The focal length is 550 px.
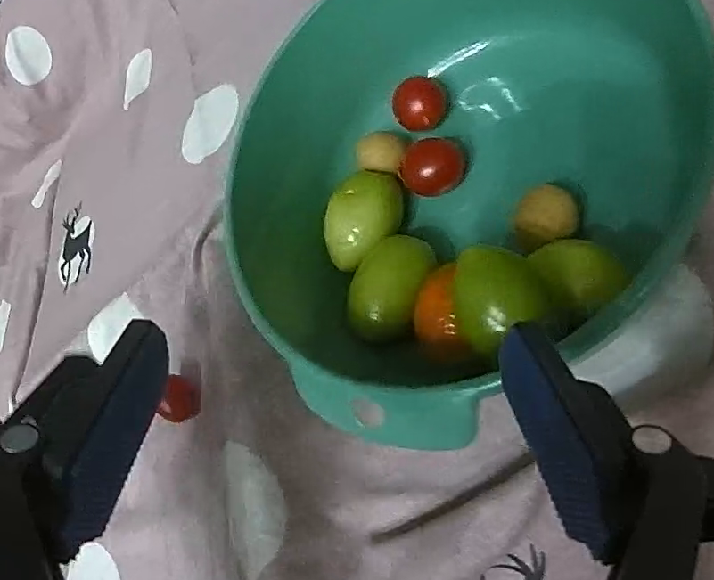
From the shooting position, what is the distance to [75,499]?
72 millimetres

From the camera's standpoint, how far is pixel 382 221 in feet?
0.823

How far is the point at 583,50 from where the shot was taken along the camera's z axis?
22.3 centimetres

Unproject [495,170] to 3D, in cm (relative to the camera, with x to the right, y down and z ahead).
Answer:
(6.5, -5.5, 24.7)

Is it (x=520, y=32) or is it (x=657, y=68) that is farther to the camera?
(x=520, y=32)

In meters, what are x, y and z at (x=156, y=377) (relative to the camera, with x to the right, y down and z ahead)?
(-0.041, 0.019, 0.107)

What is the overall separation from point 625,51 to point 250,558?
28.2 centimetres

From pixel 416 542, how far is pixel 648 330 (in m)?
0.116

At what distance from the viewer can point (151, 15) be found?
1.627 ft

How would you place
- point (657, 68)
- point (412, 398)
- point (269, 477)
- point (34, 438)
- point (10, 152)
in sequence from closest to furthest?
1. point (34, 438)
2. point (412, 398)
3. point (657, 68)
4. point (269, 477)
5. point (10, 152)

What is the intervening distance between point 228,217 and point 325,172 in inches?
2.71

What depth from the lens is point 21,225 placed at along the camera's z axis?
1.960 ft

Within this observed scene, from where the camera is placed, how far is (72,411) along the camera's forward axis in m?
0.083

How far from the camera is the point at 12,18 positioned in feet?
1.597

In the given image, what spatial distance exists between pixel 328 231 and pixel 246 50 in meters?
0.236

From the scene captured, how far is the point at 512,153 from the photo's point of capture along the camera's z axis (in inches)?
9.60

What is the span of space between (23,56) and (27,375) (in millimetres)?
375

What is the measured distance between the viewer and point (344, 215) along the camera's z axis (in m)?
0.252

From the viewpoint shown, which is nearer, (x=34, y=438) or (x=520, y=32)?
(x=34, y=438)

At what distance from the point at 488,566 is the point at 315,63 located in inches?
9.35

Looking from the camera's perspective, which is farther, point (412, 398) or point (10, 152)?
point (10, 152)

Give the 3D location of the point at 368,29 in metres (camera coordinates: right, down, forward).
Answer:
(0.007, -0.130, 0.252)

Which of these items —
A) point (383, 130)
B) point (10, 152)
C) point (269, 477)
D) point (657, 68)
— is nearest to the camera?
point (657, 68)
